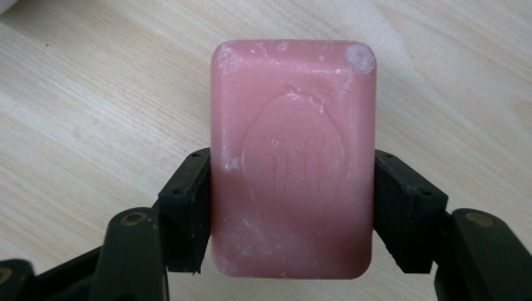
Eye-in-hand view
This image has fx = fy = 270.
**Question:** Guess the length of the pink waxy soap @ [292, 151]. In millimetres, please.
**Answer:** around 73 mm

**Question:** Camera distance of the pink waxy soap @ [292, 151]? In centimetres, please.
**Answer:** around 8.2 cm

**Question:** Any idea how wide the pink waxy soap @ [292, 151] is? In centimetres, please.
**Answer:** around 5.0 cm

